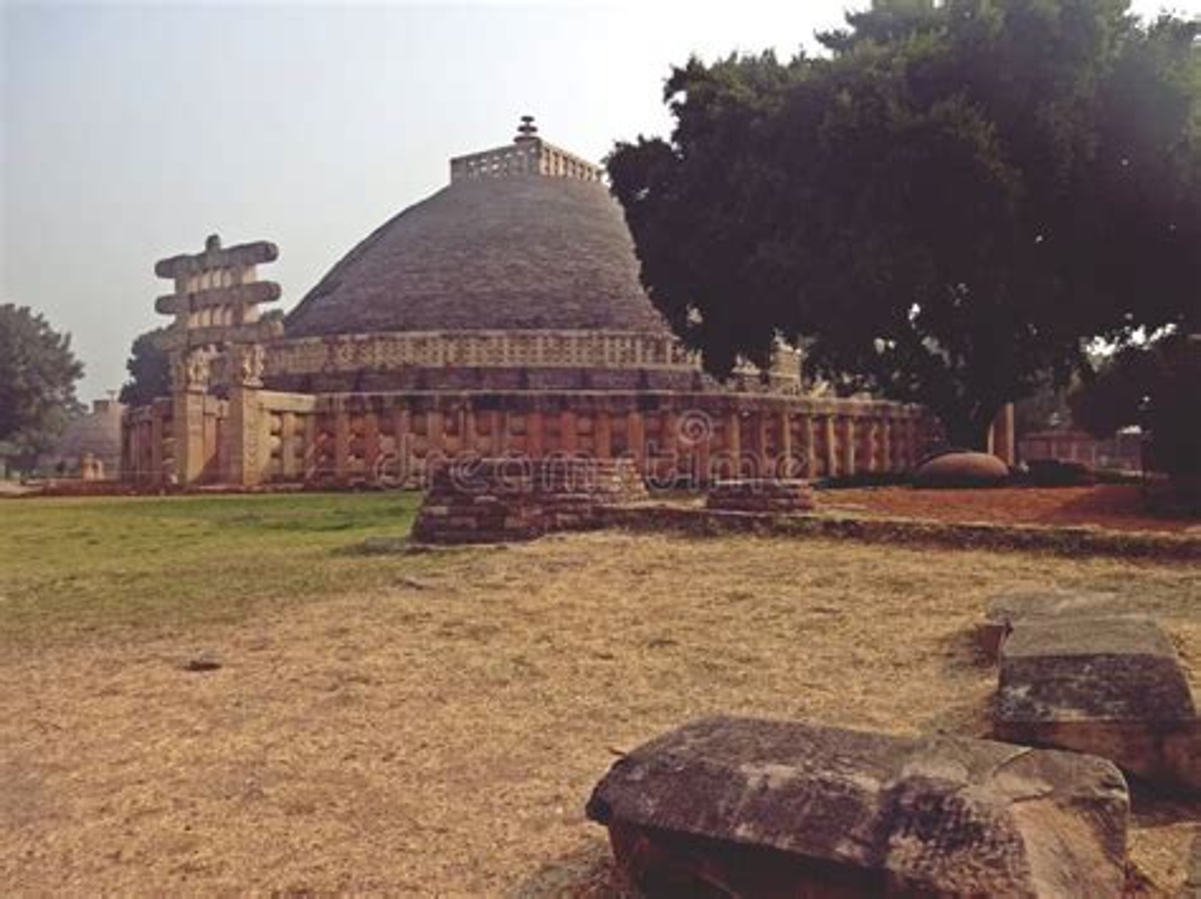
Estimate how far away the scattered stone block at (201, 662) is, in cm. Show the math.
Endpoints: (183, 665), (222, 662)
Actual span ≈ 19.5 cm
Apparent span = √((222 - 183)² + (665 - 662)²) = 39 px
Focal length ≈ 920 px
Depth = focal length × actual span / apparent span = 920 × 19.5 / 39 = 460.0 cm
